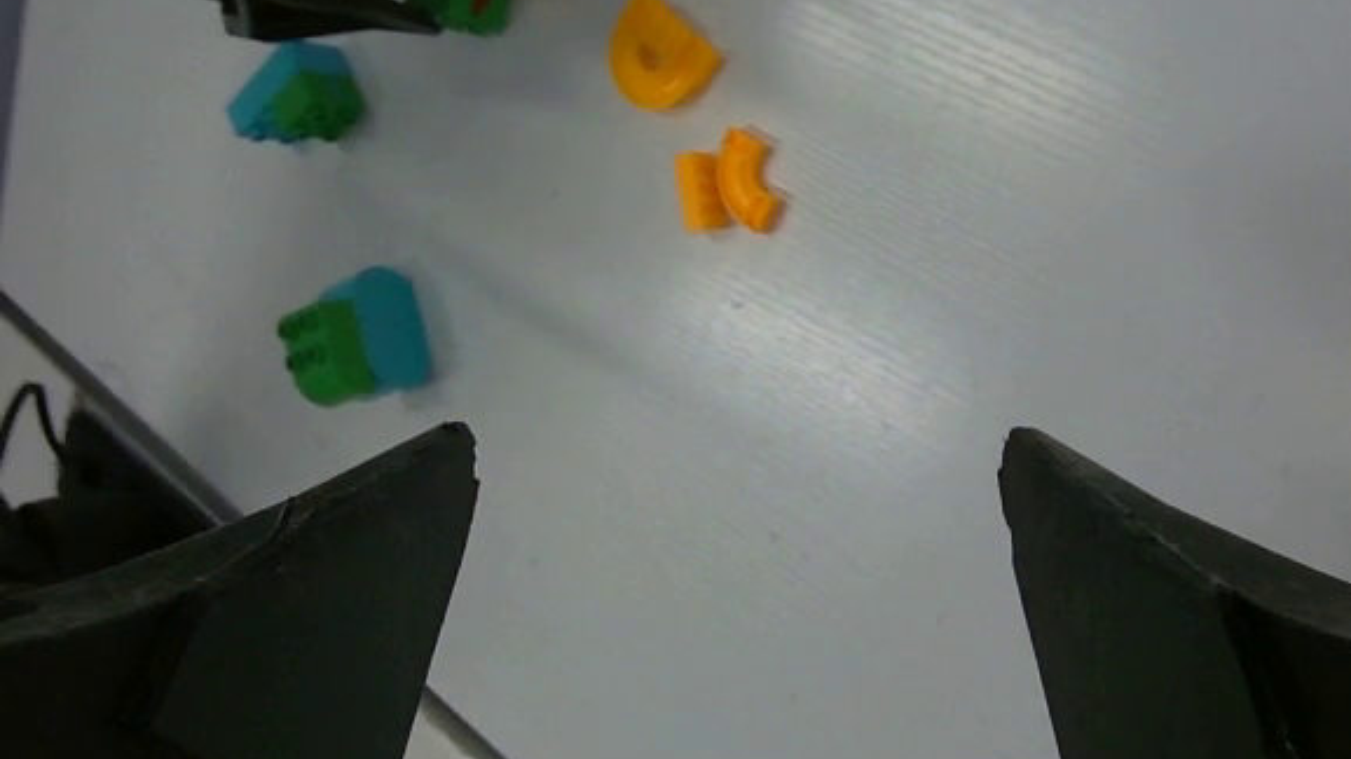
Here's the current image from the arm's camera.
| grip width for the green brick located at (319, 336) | 3.6 cm. |
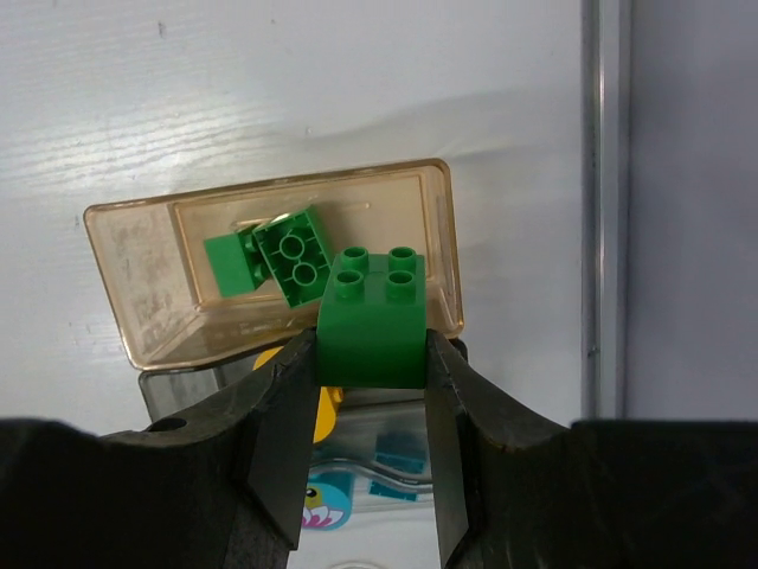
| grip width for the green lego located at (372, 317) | 3.1 cm. |
